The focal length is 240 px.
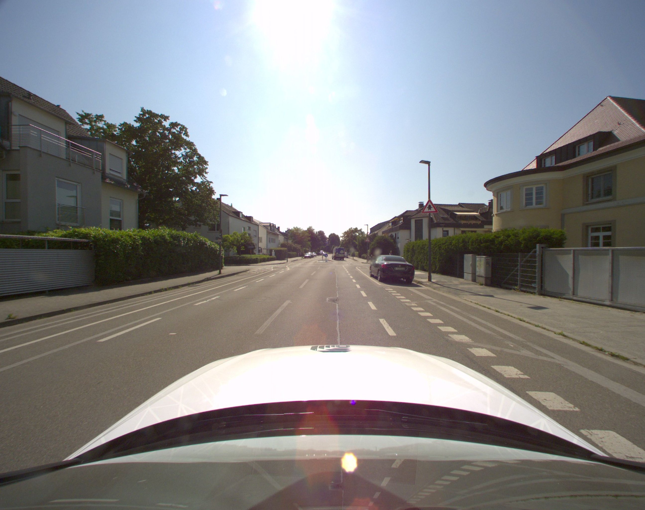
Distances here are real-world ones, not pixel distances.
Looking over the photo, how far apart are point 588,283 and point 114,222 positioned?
25.2 metres

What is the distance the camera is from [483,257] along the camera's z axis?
38.5 ft

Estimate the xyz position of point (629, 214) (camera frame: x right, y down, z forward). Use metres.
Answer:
(16.67, -2.14, 13.32)

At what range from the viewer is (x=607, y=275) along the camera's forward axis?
688cm

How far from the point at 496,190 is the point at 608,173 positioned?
6.09 meters

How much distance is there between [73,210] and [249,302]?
1332cm

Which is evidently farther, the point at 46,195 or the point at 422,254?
the point at 422,254

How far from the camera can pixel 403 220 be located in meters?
45.5

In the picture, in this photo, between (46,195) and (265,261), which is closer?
(46,195)

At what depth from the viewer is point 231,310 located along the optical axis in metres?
6.21

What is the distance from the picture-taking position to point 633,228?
13.2 m

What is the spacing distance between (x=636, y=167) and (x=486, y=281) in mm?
10959

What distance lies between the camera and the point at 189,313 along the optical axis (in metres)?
6.05

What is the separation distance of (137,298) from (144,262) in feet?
17.5

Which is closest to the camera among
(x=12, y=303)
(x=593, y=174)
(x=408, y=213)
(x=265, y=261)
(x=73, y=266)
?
(x=12, y=303)

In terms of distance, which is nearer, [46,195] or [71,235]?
[71,235]

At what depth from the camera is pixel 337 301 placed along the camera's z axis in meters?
7.36

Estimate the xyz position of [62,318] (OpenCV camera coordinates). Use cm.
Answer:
(-653, 157, 596)

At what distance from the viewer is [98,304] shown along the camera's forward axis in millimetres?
7856

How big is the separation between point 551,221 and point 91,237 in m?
26.6

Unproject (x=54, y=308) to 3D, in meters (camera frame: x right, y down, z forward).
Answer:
(-7.65, 1.52, 6.78)

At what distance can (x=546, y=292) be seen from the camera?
887cm

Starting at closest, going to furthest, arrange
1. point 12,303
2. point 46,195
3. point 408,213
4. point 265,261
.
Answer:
1. point 12,303
2. point 46,195
3. point 265,261
4. point 408,213
